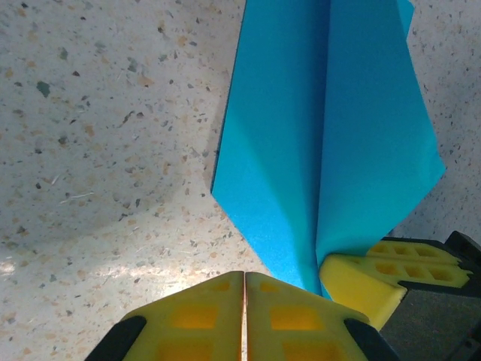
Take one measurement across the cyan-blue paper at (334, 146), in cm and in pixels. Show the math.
Actual span ≈ 7.9 cm
Endpoints: (220, 146), (436, 146)
Span in the image = 436 − 220 = 216 px
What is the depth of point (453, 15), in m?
0.171
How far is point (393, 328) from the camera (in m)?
0.128
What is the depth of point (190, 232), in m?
0.121
